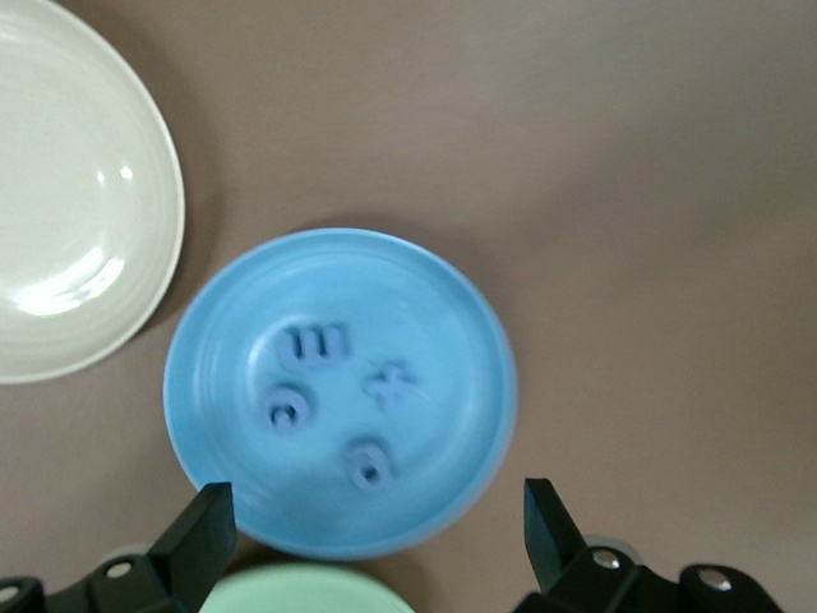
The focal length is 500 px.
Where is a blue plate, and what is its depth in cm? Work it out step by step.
Location: (341, 377)
Edges: (165, 393), (515, 393)
Size in the image = 515 − 165 = 350 px
True size ≈ 19.9 cm
Depth = focal length × true size / size in the image = 500 × 19.9 / 350 = 28.4 cm
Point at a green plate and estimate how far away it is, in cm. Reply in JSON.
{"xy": [294, 588], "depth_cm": 31.7}
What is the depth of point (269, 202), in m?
0.280
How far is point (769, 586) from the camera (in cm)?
36.7
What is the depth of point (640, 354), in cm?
31.8
